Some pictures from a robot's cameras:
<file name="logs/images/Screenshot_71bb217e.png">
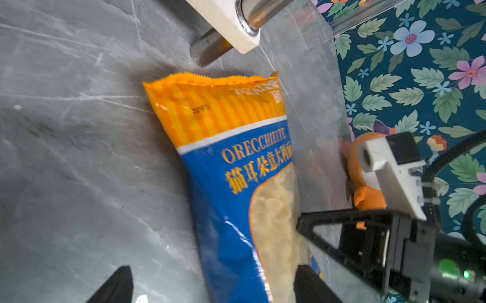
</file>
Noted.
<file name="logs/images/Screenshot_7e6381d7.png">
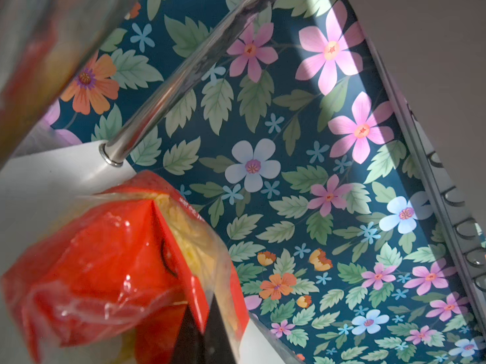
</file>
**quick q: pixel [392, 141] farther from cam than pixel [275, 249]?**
nope

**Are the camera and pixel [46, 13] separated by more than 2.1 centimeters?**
yep

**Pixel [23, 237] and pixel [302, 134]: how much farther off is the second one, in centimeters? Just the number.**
24.5

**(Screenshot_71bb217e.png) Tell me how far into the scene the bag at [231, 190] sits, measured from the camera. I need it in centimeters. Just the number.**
18.1

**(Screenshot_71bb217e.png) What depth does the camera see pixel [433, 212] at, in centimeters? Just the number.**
23.9

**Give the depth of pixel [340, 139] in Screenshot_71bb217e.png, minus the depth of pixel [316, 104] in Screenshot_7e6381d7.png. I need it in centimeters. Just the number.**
24.2

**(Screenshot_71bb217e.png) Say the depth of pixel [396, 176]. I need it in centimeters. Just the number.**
24.5

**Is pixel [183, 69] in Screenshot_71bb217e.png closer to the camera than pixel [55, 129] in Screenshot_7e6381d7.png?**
yep

